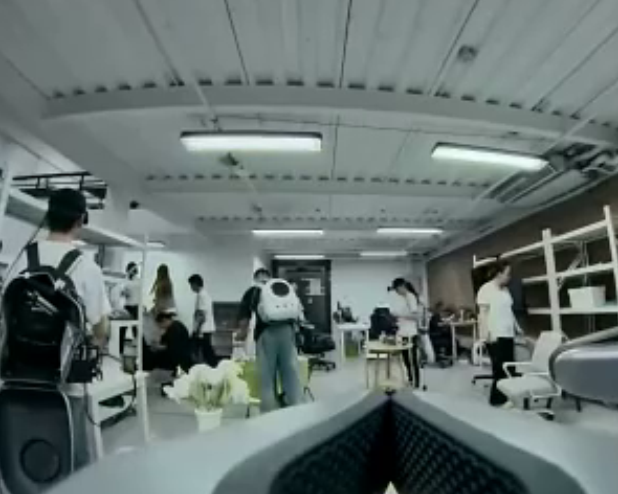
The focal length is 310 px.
Query: How far from the spot at pixel (244, 176) is the spot at pixel (344, 137) in meters?
Result: about 1.41 metres
Query: How far from the spot at pixel (447, 361) is the spot at pixel (514, 191) in meters?
Result: about 3.10 metres
Query: How far from the spot at pixel (394, 262) is the spot at pixel (564, 72) in meters?
Result: about 3.86 metres
Query: Which has the larger depth value, the spot at pixel (380, 237) or the spot at pixel (514, 191)?
Result: the spot at pixel (380, 237)
Query: What depth does the camera see the spot at pixel (447, 361) at in meters?
Result: about 4.93 metres
Query: Is the spot at pixel (564, 72) more in the foreground than the spot at pixel (344, 137)?
Result: yes
Query: How far from the camera would you say the spot at pixel (244, 176) is in meters?
Result: about 3.93 metres
Query: How far back from the lens is the spot at pixel (394, 262) in meters?
Result: about 5.20 metres
